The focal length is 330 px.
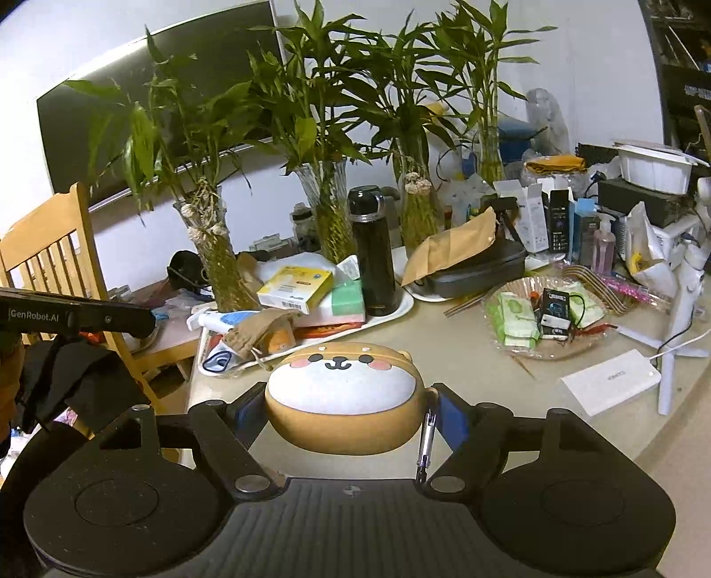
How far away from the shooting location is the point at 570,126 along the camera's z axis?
1077 mm

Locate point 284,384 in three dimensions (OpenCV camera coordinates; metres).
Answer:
(-0.023, 0.026, 0.110)

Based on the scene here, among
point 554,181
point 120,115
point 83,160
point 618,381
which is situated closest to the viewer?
point 618,381

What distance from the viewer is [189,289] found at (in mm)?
883

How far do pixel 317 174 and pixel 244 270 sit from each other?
260 mm

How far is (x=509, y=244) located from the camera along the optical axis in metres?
0.609

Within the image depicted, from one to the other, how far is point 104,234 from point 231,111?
0.912 metres

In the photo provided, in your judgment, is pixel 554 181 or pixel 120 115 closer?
pixel 120 115

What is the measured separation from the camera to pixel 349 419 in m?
0.099

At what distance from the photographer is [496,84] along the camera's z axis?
2.110 feet

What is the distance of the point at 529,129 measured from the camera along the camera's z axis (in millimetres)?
1054

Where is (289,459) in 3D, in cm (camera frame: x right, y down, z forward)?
(-7.9, 19.3, 39.4)

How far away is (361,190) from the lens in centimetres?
53.4

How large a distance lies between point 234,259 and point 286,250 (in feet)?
1.167

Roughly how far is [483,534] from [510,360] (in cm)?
47.6

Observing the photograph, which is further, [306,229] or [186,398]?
[306,229]

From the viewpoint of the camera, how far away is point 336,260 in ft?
2.334

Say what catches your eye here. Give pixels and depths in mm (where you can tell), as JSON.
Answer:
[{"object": "wooden chair", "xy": [49, 258]}, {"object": "round tan-and-white dog-face case", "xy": [344, 400], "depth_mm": 101}, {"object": "small carabiner", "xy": [425, 438]}]
